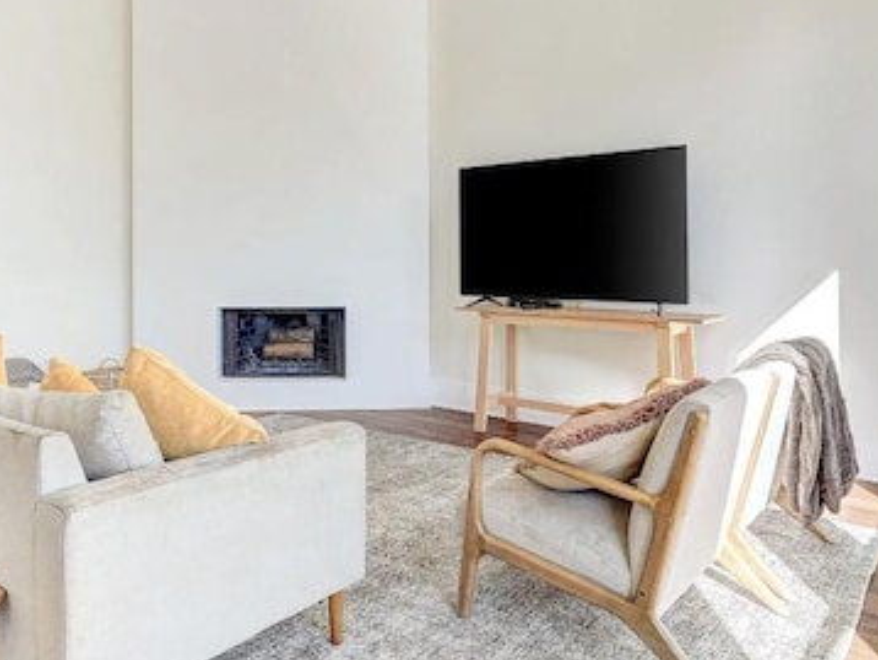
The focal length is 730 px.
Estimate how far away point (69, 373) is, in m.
2.10
